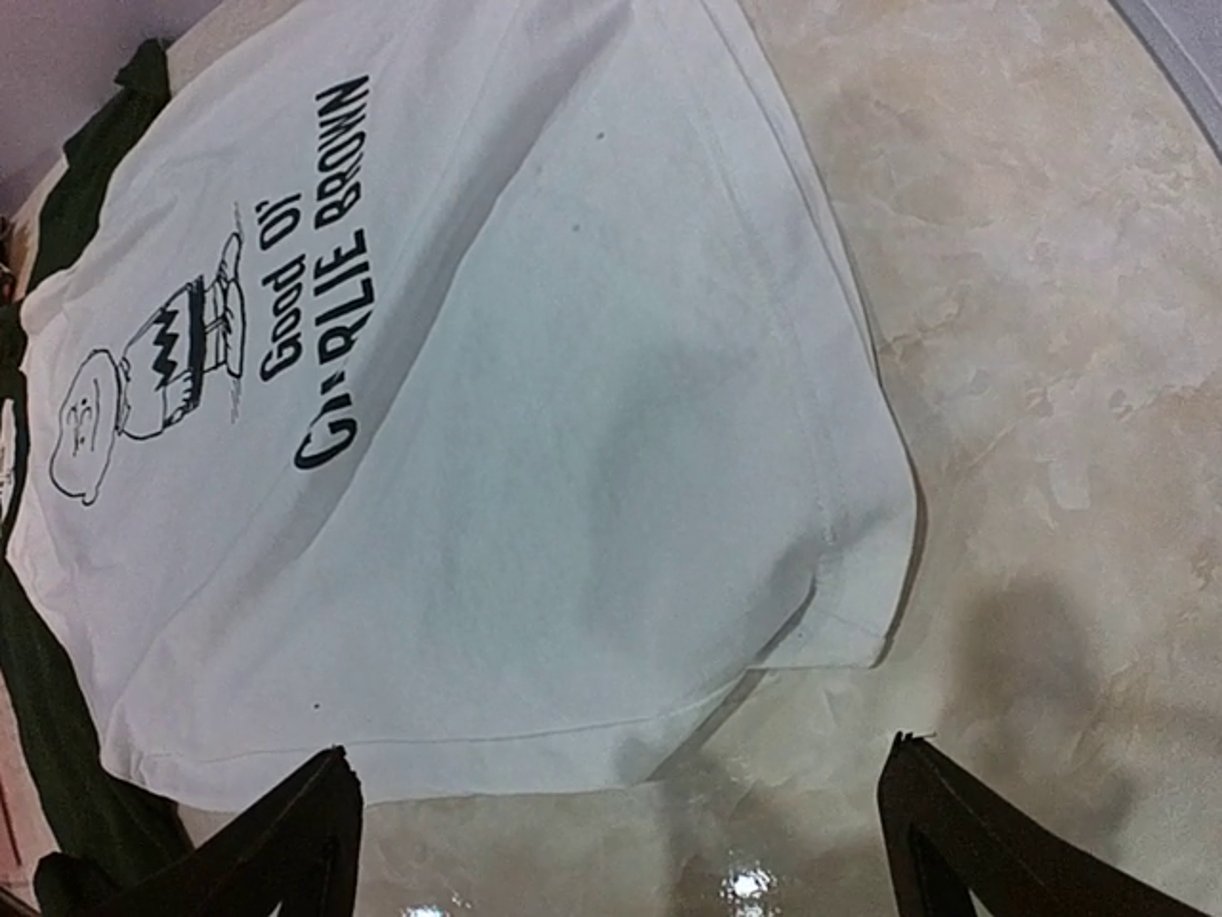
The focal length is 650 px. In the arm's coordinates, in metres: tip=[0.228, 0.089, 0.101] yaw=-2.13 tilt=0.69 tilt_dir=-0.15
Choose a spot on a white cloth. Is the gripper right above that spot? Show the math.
White cloth: at (464, 434)
Going straight down, the gripper lands at: (721, 692)
Offset right in the image ≈ -0.085 m
Offset up in the image ≈ 0.085 m
Image right, in the arm's axes = (cos(yaw), sin(yaw)) = (cos(-2.13), sin(-2.13)) = (-0.531, -0.848)
Image up, in the arm's axes = (-sin(yaw), cos(yaw)) = (0.848, -0.531)
Move = offset right × image right + offset up × image up = -0.085 × (-0.531, -0.848) + 0.085 × (0.848, -0.531) = (0.117, 0.027) m
Goal = tip + move = (0.228, 0.089) + (0.117, 0.027) = (0.345, 0.116) m
Distance to move = √(0.117² + 0.027²) = 0.120 m
Lined up (within 0.02 m)? 0.120 ≥ 0.02, so no
